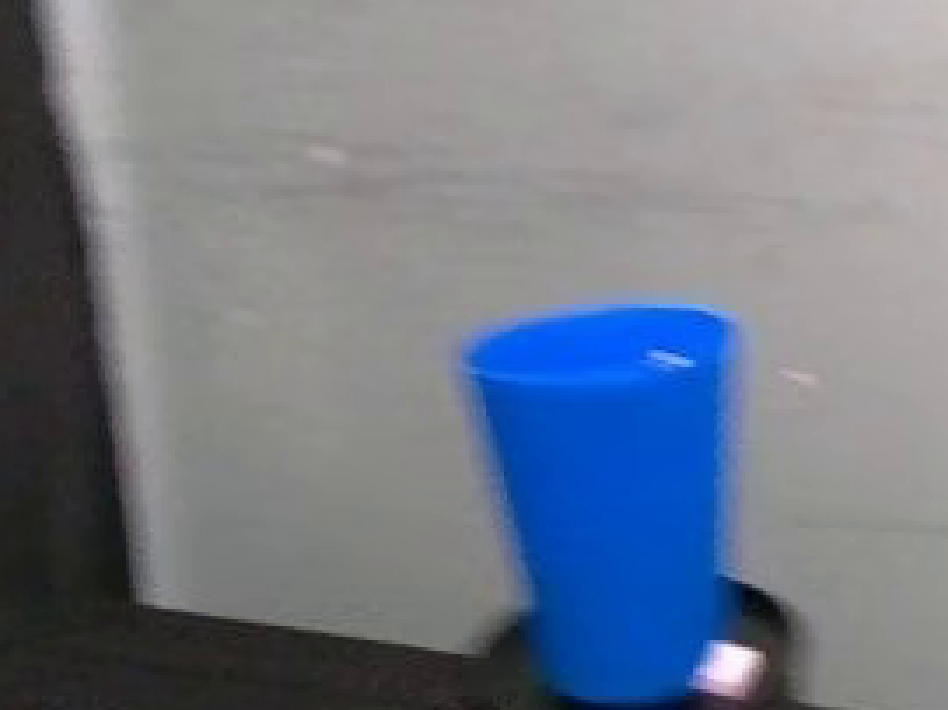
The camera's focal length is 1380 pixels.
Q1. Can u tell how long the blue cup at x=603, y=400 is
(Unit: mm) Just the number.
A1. 95

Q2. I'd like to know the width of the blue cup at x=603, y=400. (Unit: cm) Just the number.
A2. 4.8

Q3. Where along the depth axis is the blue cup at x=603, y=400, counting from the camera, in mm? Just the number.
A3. 284

